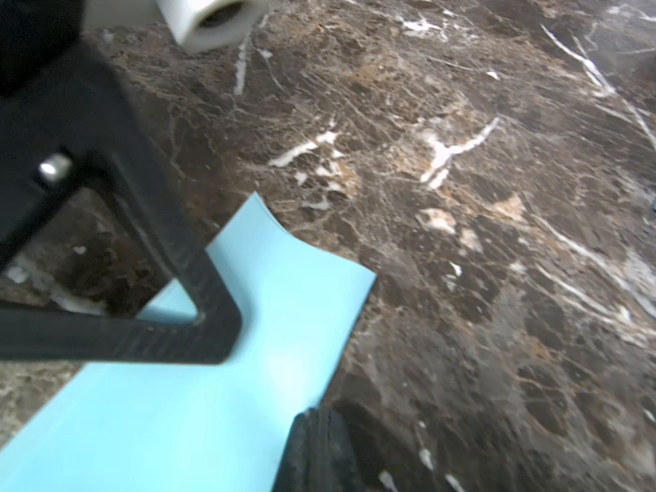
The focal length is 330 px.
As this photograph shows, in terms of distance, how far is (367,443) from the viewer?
0.10 meters

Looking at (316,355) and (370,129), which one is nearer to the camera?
(316,355)

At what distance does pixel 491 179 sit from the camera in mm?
164

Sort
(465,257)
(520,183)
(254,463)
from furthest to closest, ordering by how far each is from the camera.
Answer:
(520,183)
(465,257)
(254,463)

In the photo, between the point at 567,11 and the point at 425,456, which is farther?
the point at 567,11

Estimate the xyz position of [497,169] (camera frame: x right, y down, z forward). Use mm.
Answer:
(83, -35, 167)

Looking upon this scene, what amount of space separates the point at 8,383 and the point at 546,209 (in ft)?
0.70

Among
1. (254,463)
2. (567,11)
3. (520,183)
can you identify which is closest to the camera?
(254,463)

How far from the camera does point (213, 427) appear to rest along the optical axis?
0.327ft

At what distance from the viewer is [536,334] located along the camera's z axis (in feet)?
0.41

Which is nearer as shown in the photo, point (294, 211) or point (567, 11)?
point (294, 211)

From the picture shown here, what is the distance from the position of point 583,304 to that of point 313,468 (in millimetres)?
120

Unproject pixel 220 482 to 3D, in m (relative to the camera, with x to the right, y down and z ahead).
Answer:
(-0.030, 0.061, 0.093)

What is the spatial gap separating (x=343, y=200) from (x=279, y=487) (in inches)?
4.14

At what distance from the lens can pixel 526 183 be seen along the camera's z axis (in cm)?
16.4

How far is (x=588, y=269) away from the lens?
0.466 feet

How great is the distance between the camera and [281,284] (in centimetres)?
12.4

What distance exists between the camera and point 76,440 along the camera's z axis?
9.4 centimetres

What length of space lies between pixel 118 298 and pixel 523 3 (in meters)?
0.34

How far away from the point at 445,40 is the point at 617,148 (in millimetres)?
119

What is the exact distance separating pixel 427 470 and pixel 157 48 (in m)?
0.24

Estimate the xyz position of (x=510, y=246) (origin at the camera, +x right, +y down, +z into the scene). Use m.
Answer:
(0.076, 0.000, 0.144)

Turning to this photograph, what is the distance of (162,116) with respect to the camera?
166 mm
